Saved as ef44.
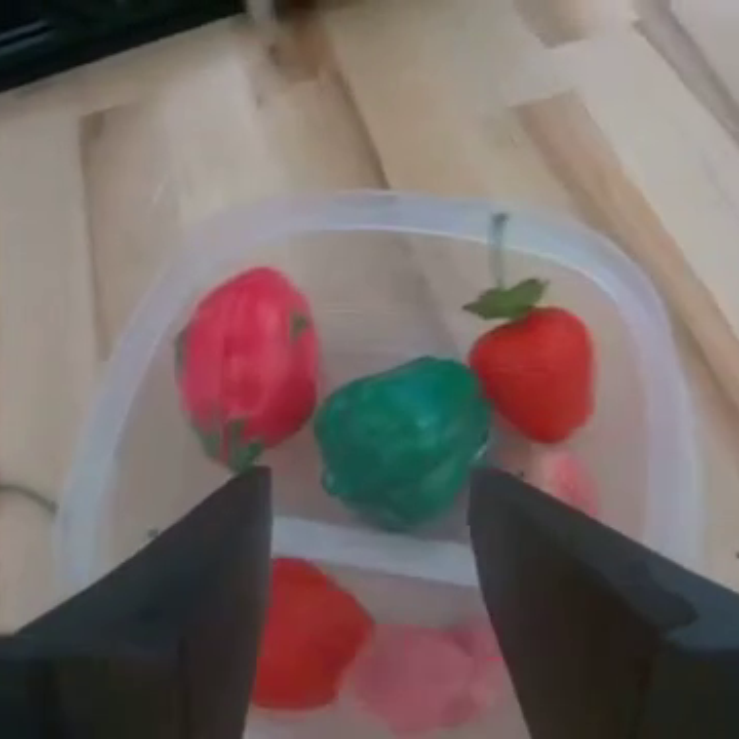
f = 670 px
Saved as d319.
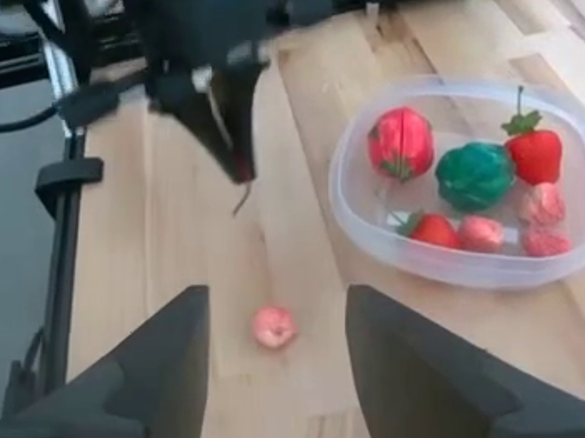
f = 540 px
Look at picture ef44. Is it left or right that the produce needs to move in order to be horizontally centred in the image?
Right.
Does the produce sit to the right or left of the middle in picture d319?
Right.
